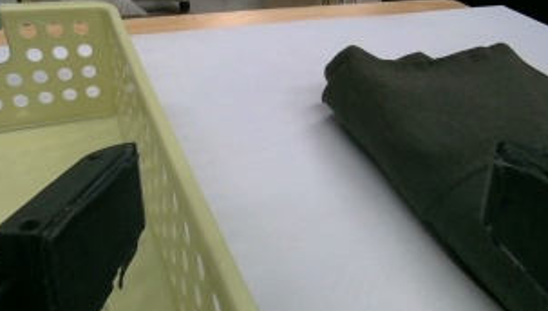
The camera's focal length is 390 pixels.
If I'm looking through this camera, how far away is the yellow basket at (160, 156)? Approx. 161 mm
Point (433, 147) — depth? Approx. 241 mm
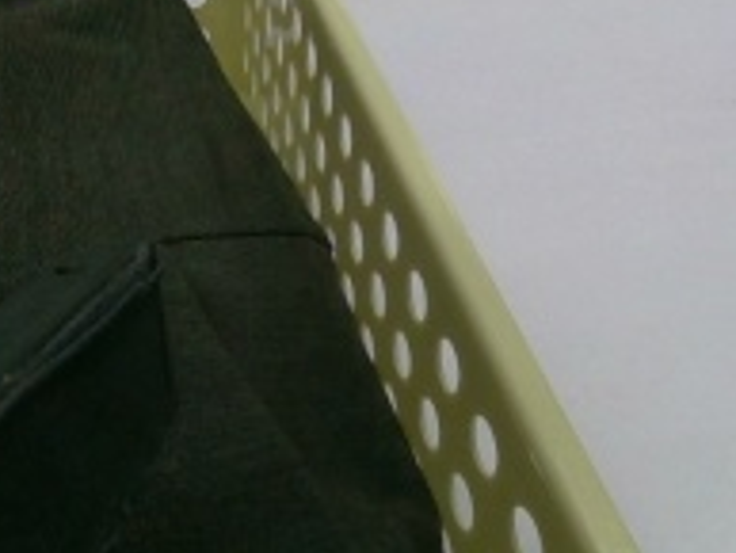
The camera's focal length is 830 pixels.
If I'm looking through this camera, how far away is the basket wall at (402, 280)? Approx. 150 mm
Point (238, 295) — depth? Approx. 162 mm
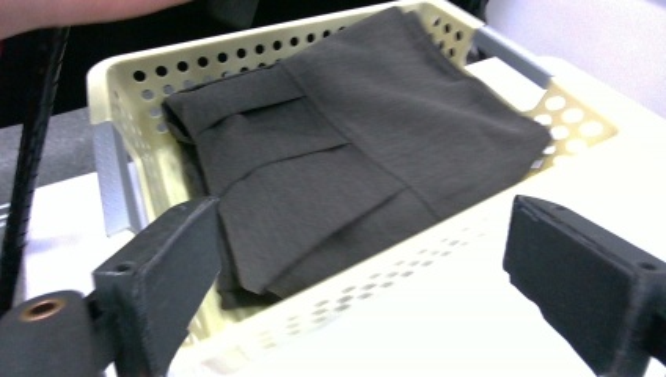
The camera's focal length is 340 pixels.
If I'm looking through this camera, how far away is the cloth at (354, 148)? Approx. 223 mm
Point (435, 41) — depth? Approx. 293 mm
